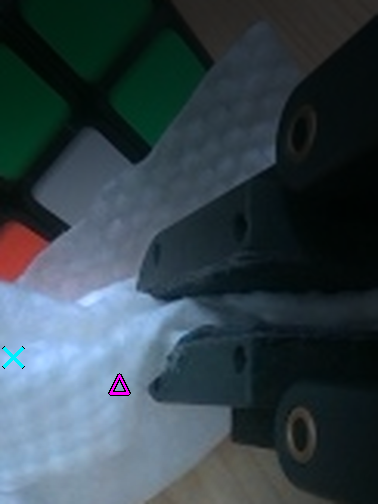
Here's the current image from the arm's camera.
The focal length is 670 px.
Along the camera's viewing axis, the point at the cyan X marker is 6.9 cm out.
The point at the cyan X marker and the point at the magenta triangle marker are 1.2 cm apart.
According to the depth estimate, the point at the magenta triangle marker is 7.1 cm from the camera.
